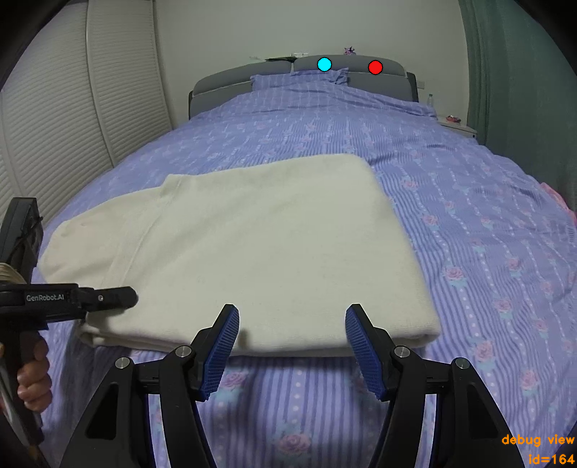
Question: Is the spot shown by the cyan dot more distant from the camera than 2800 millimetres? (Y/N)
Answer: N

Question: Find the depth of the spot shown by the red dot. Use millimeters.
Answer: Roughly 1084 millimetres.

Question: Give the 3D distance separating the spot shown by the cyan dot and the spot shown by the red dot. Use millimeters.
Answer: Approximately 362 millimetres.

